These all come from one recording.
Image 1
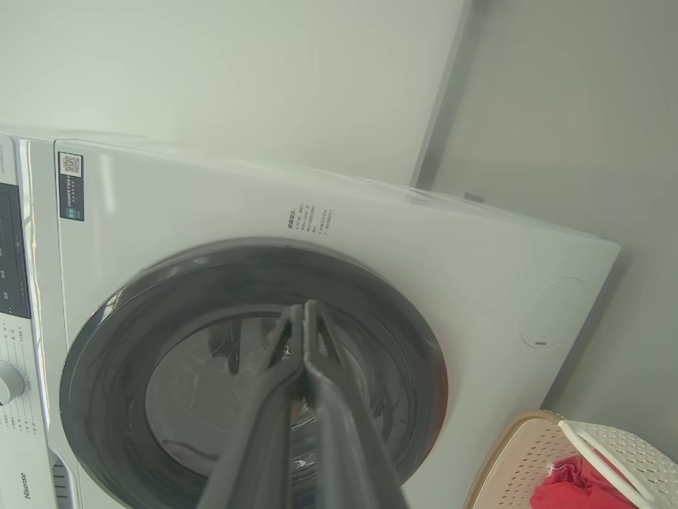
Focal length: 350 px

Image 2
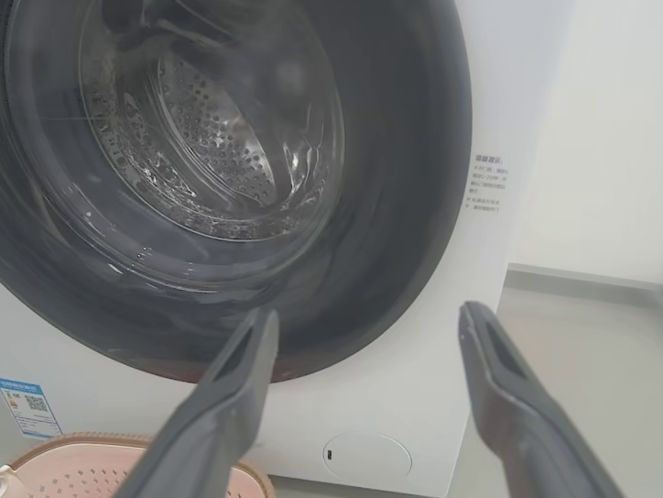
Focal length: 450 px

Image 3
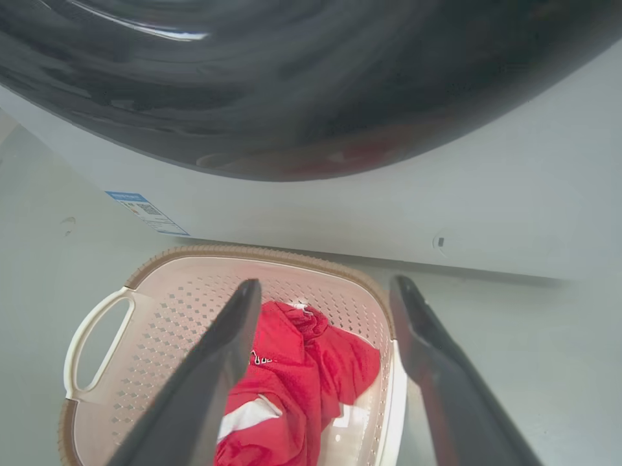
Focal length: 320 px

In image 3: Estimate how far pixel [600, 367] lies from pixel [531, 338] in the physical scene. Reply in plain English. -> In the real scene, pixel [531, 338] and pixel [600, 367] are separated by 60 millimetres, point to point.
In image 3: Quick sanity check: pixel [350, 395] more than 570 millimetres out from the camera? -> no
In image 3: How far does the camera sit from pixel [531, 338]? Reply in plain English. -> From where the picture was taken, pixel [531, 338] is about 307 millimetres away.
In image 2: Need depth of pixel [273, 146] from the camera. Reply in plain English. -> The picture puts pixel [273, 146] at a depth of 429 millimetres.
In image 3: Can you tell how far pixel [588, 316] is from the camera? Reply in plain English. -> Pixel [588, 316] sits 295 millimetres from the camera.
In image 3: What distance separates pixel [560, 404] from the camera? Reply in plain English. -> The depth of pixel [560, 404] is 268 millimetres.
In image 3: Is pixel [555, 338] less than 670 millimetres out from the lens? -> yes
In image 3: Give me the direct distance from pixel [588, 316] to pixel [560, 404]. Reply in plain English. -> Taking depth into account, pixel [588, 316] and pixel [560, 404] are 91 millimetres apart.
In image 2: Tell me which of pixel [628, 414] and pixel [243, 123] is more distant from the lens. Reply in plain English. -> In terms of distance to the camera, between pixel [628, 414] and pixel [243, 123] the larger belongs to pixel [628, 414].
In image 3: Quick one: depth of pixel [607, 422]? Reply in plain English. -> In camera coordinates, pixel [607, 422] has a depth of 248 millimetres.
